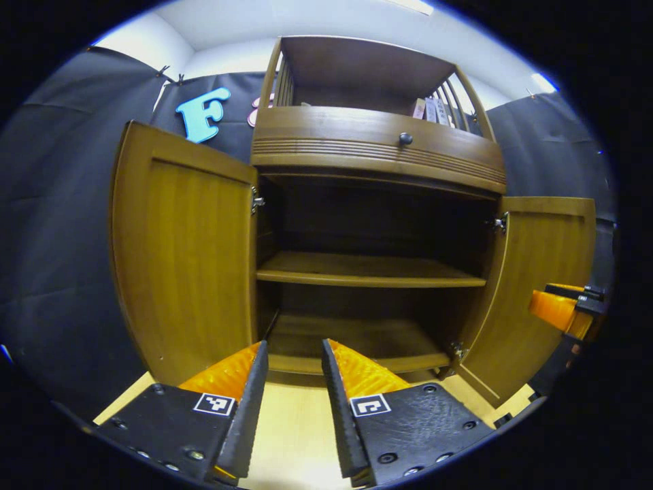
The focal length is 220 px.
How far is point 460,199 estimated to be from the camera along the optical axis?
49.1 centimetres

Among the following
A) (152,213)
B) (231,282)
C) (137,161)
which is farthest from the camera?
(231,282)

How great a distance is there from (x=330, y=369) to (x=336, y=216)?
664 mm

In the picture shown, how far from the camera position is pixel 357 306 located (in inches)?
31.32

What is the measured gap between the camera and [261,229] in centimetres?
43.4

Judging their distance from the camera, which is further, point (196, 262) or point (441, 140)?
point (441, 140)

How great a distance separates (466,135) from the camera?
34.1cm

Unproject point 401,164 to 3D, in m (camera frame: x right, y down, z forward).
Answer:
(0.138, -0.162, 0.350)

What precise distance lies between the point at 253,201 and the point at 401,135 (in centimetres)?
30.3

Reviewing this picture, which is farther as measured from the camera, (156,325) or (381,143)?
(381,143)

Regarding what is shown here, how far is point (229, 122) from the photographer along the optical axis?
72.0cm

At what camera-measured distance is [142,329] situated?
128mm

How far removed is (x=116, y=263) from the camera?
0.105m

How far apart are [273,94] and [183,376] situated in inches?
27.73

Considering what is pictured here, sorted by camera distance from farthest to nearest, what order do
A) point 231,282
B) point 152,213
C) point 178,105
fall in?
1. point 178,105
2. point 231,282
3. point 152,213

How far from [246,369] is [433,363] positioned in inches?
22.83

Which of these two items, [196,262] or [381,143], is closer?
[196,262]

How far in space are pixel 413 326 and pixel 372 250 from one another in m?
0.356

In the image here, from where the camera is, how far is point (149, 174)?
0.422 feet

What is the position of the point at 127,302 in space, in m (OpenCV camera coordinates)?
(-0.159, 0.054, 0.115)

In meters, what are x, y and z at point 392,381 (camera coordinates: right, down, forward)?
(0.033, 0.073, 0.081)

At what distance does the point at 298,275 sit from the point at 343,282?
87 millimetres

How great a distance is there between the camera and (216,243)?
0.268m
